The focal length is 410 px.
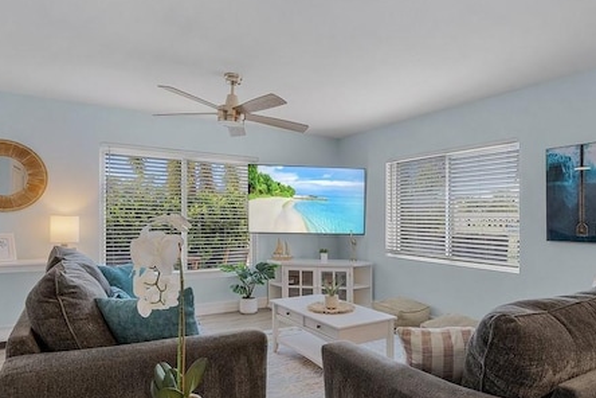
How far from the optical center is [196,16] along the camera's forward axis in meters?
2.51

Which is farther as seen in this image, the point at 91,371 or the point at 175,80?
the point at 175,80

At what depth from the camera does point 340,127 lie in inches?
208

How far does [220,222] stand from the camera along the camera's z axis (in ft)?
17.5

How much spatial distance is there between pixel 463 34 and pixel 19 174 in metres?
4.15

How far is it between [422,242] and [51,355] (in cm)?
382

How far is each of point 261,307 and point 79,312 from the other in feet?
12.6

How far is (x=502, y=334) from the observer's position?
1071 millimetres

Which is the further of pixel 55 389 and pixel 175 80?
pixel 175 80

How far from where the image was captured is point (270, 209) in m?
5.21

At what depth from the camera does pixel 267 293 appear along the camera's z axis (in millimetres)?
5375

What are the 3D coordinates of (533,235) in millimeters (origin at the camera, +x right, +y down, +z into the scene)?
(2038, 318, 3352)

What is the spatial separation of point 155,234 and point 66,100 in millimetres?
3975

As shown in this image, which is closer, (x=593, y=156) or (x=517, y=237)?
(x=593, y=156)

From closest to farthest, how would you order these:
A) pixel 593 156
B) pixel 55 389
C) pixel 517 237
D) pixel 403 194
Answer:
1. pixel 55 389
2. pixel 593 156
3. pixel 517 237
4. pixel 403 194

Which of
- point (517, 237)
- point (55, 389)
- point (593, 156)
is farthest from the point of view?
point (517, 237)

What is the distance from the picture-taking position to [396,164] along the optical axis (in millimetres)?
5014

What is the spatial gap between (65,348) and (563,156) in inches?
137

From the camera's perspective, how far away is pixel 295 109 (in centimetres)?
442

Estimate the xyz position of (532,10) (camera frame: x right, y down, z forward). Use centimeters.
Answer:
(129, -103, 223)

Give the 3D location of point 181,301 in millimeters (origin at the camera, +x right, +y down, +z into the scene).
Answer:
(-307, 278, 1111)

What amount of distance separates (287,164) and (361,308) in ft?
8.73

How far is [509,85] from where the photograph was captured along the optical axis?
11.3 feet
